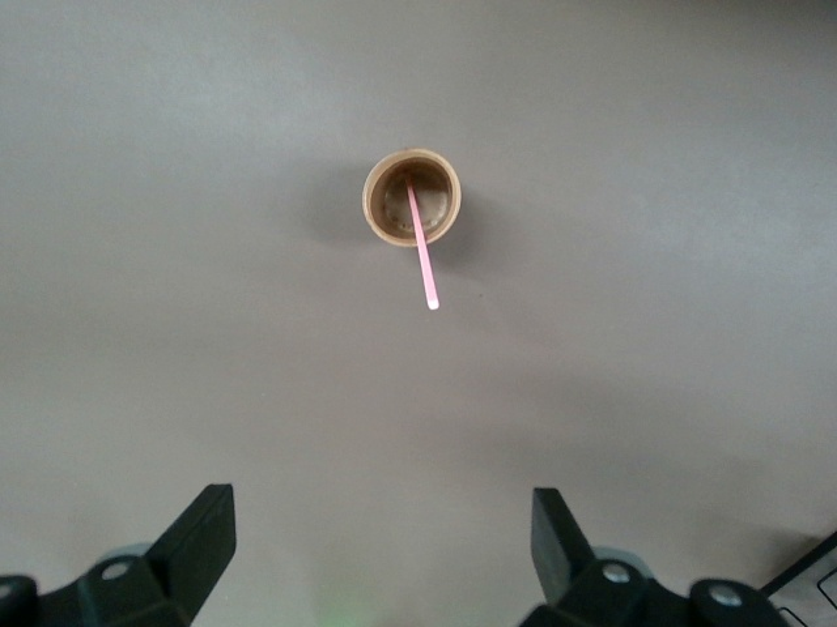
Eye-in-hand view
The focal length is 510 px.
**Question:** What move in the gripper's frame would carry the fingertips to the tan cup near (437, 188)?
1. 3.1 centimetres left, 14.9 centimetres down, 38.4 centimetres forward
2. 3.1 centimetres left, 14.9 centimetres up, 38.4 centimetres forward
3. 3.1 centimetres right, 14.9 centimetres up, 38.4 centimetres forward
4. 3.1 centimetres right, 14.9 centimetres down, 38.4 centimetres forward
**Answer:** 3

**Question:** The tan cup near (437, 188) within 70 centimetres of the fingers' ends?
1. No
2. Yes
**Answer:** 2

